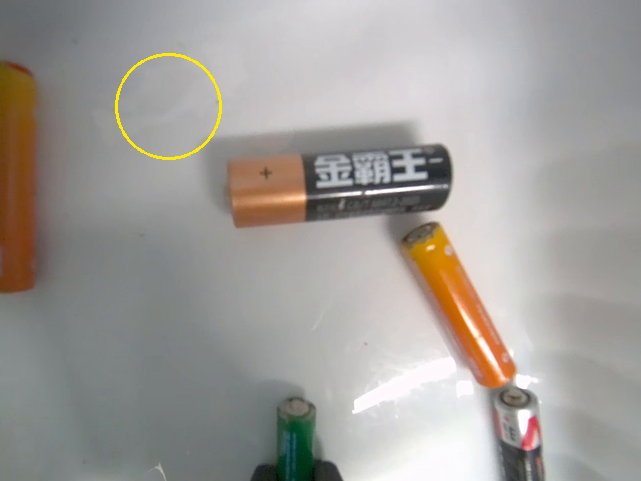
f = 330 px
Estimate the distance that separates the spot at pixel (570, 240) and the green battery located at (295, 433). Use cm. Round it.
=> about 8 cm
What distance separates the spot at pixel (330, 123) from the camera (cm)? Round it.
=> about 8 cm
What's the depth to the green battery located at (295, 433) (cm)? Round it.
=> about 8 cm
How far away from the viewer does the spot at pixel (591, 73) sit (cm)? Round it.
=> about 8 cm
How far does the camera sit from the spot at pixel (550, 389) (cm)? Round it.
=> about 9 cm
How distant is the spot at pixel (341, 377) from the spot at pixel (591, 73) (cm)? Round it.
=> about 9 cm
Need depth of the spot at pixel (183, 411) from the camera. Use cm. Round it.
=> about 8 cm
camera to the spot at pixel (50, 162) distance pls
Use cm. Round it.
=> about 7 cm
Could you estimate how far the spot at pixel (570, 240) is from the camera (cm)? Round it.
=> about 9 cm
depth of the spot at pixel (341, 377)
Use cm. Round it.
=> about 9 cm
